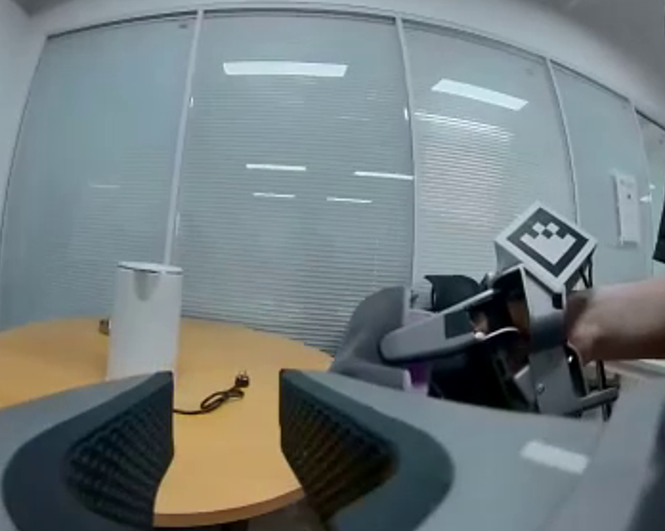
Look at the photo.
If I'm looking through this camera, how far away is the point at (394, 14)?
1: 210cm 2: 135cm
2
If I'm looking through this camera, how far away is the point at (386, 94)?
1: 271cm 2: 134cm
2
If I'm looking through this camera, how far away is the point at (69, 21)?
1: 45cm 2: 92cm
2
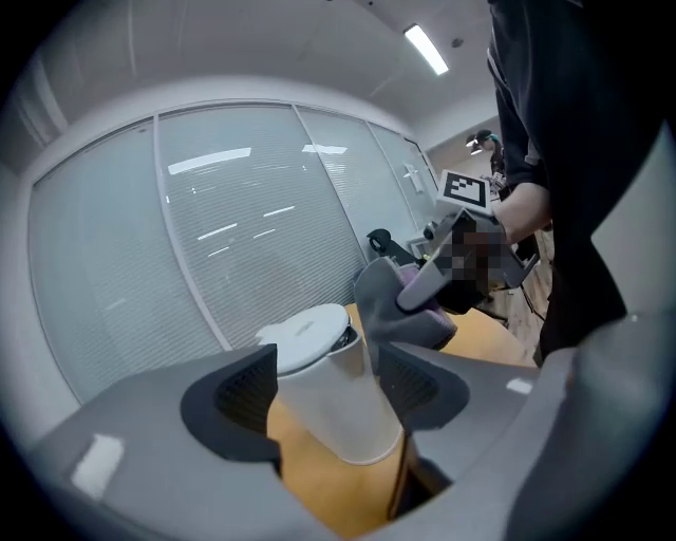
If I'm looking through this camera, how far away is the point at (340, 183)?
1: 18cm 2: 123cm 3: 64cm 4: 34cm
2
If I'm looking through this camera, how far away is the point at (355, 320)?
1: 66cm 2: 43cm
1
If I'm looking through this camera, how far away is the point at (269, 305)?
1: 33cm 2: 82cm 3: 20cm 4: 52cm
2
